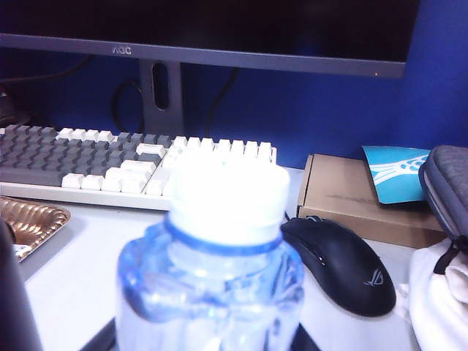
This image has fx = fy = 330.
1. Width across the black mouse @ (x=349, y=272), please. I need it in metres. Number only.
0.055
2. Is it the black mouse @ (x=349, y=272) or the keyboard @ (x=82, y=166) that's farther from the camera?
keyboard
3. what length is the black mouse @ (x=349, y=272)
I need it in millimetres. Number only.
107
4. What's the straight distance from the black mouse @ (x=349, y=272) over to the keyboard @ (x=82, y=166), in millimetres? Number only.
325
